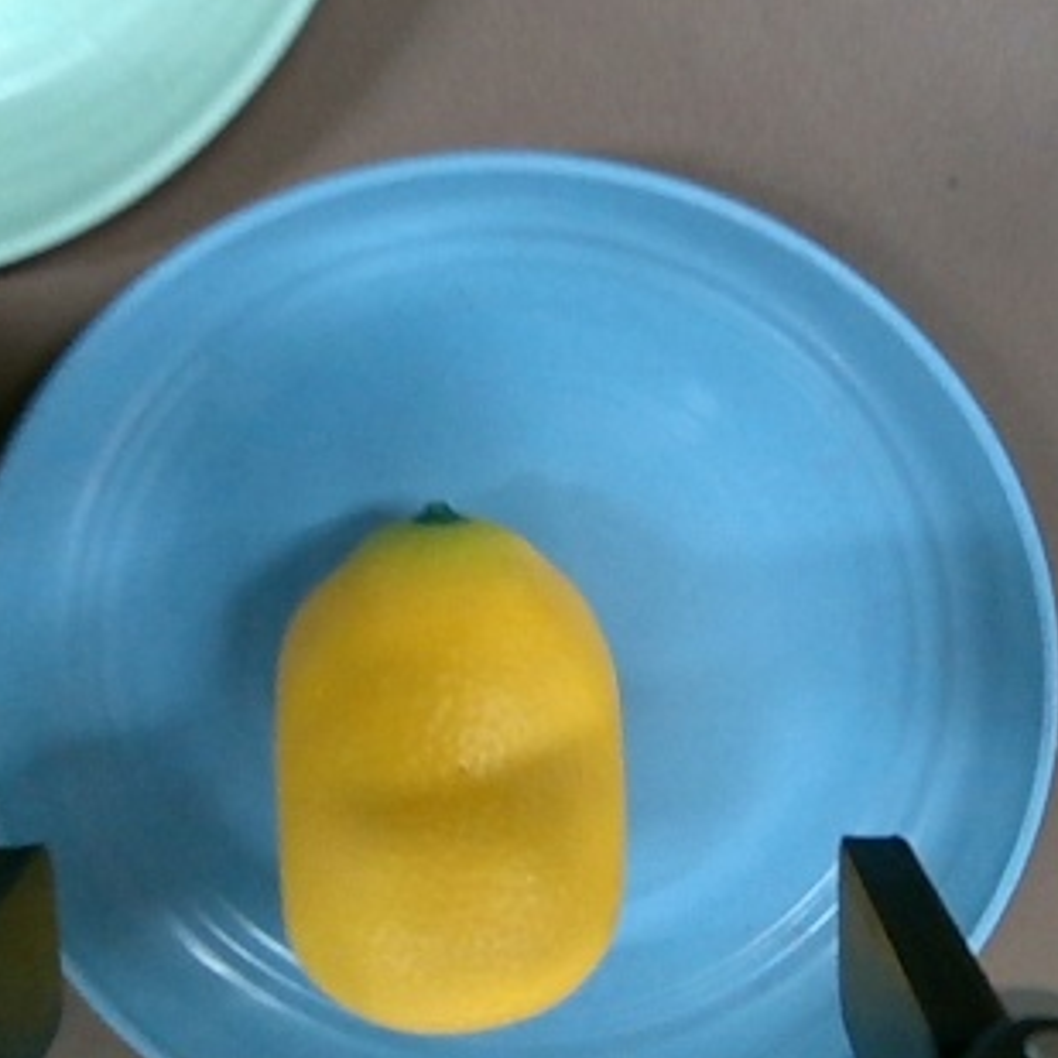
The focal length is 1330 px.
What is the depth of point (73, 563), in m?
0.241
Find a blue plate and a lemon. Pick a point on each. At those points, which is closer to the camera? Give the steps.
Blue plate: pixel (806, 416), depth ~ 24.2 cm
Lemon: pixel (453, 775), depth ~ 20.0 cm
Compare the depths: 20.0 < 24.2
Closer: lemon
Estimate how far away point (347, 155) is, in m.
0.247
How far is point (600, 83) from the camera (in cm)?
24.3
